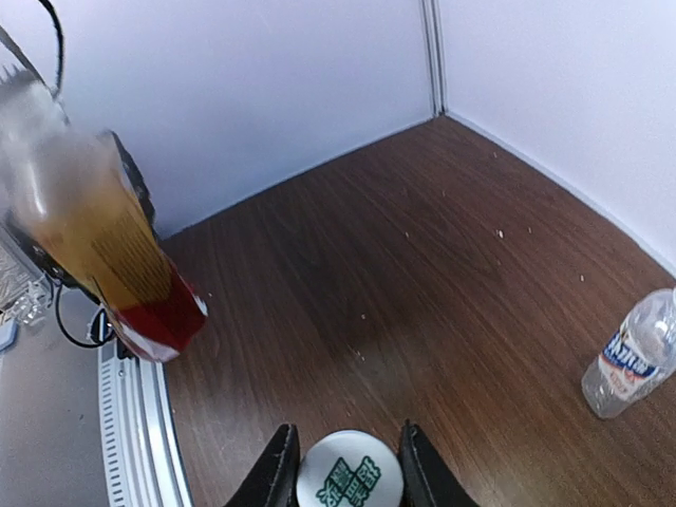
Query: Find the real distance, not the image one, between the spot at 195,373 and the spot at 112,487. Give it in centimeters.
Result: Approximately 20.7 centimeters
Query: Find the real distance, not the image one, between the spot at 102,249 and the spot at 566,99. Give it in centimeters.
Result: Approximately 62.7 centimeters
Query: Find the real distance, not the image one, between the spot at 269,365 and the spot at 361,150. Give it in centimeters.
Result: Approximately 47.3 centimeters
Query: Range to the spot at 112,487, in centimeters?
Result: Approximately 32.7 centimeters
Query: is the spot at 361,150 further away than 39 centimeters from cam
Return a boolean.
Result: True
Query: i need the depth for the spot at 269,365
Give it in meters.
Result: Approximately 0.427 meters
